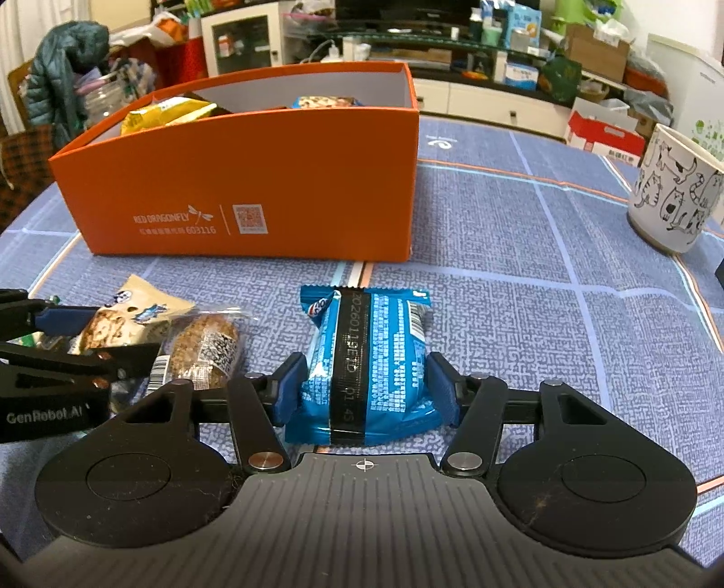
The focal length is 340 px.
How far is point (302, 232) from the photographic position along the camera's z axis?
0.671 feet

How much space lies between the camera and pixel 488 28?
1.071 metres

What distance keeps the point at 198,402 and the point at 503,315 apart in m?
0.168

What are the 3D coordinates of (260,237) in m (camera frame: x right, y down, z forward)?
(-0.071, -0.030, 0.209)

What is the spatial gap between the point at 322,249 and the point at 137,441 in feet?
0.562

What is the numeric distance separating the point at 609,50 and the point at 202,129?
1673mm

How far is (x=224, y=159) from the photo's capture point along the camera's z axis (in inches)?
6.62

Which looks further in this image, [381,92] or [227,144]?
[381,92]

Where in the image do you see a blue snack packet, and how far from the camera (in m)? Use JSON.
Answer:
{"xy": [366, 361], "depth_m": 0.124}

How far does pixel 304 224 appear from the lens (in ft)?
0.655

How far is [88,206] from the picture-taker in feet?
0.632

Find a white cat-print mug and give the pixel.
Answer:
(674,195)

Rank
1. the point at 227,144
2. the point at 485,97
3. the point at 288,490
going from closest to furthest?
the point at 288,490, the point at 227,144, the point at 485,97

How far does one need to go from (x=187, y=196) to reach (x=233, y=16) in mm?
1723

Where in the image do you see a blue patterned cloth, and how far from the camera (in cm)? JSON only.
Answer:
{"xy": [521, 272], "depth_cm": 21.6}

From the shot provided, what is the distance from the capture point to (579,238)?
0.247 meters

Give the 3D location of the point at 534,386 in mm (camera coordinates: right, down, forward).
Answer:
(86, 53, 156)

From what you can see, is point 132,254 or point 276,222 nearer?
point 276,222

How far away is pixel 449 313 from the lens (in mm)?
192

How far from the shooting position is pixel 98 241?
0.721 feet
